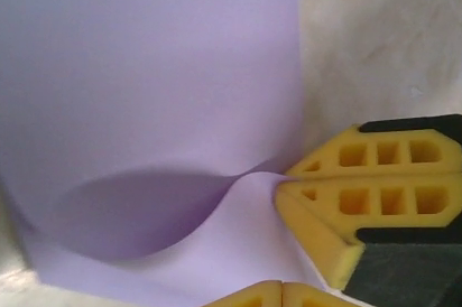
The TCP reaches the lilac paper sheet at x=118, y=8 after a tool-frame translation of 40 mm to the left, 55 mm up and 40 mm forward.
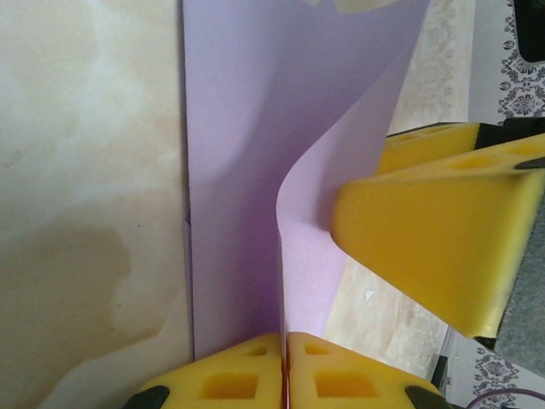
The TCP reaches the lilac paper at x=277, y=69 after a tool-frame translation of 2 mm to the left, 67 mm up and 27 mm forward.
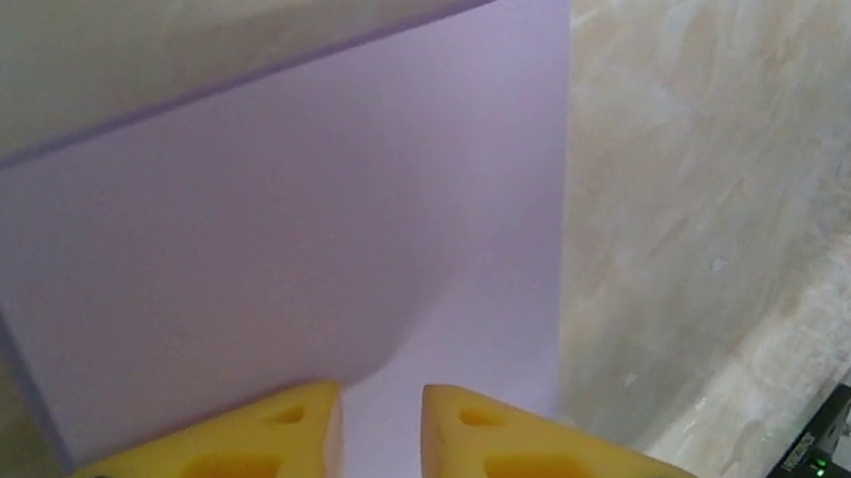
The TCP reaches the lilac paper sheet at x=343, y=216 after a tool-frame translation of 6 mm to the left, 25 mm up and 14 mm forward.
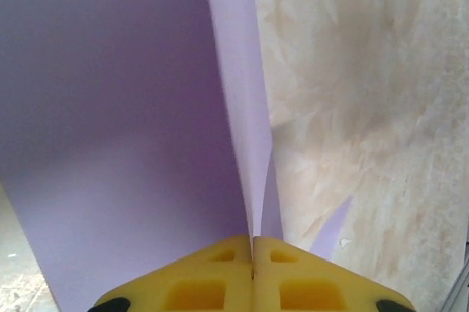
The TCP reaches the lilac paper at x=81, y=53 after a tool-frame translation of 47 mm to the left, 39 mm up and 36 mm forward.
